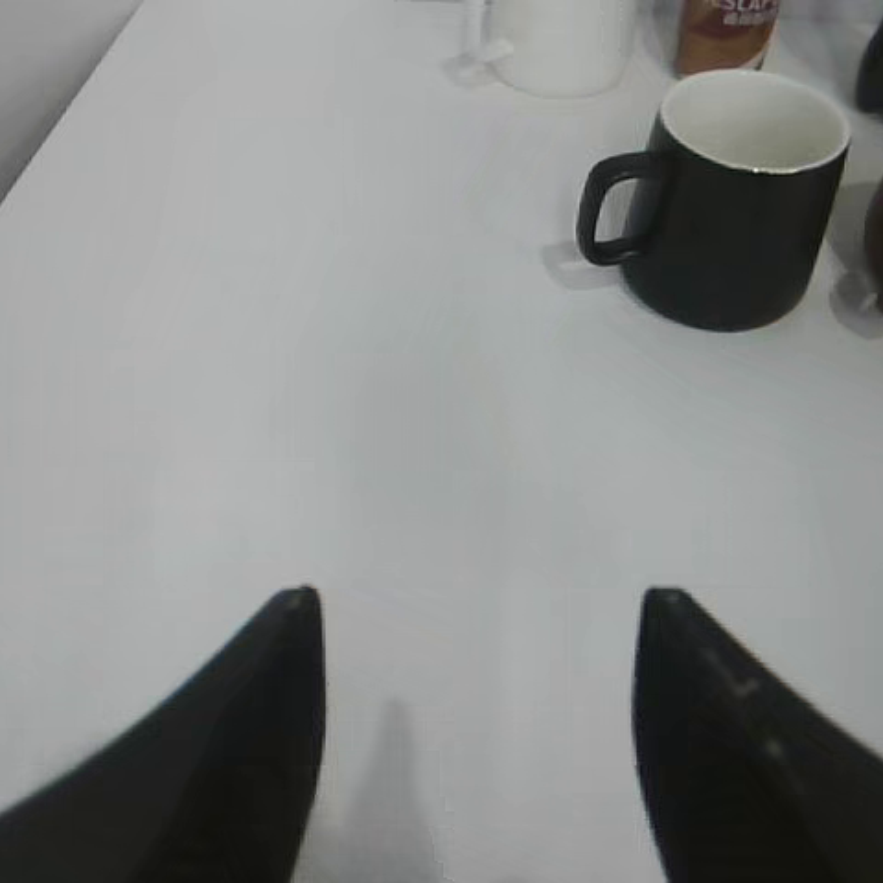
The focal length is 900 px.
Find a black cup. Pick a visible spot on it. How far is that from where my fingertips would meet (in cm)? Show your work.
Where the fingertips would meet: at (476, 678), depth ≈ 12.0 cm
Black cup: at (740, 166), depth ≈ 35.5 cm
Forward = object depth - fingertip depth = 35.5 - 12.0 = 23.5 cm
Right of the fingertips ≈ 10.8 cm
Down from the fingertips ≈ -13.1 cm
Distance = √(forward² + right² + down²) = √(23.5² + 10.8² + (-13.1)²) = 29.0 cm
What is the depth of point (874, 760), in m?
0.079
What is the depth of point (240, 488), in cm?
34.9
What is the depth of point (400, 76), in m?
0.569
